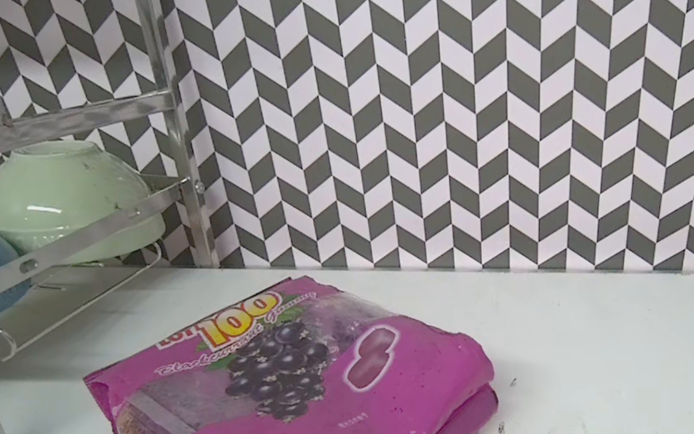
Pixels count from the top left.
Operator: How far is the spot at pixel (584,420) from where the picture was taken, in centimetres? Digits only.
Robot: 27.9
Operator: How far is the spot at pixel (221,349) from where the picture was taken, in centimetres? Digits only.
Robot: 29.5
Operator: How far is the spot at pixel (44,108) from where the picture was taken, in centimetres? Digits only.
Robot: 55.9
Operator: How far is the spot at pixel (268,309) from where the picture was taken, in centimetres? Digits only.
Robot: 32.6
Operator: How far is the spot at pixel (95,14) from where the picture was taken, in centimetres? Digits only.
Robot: 51.8
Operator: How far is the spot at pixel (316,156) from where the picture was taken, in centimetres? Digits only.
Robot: 48.6
